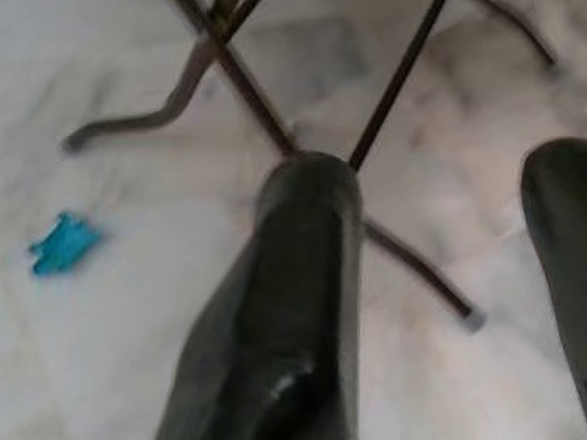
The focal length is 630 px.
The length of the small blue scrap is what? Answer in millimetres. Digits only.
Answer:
88
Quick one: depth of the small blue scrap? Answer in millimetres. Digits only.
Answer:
804
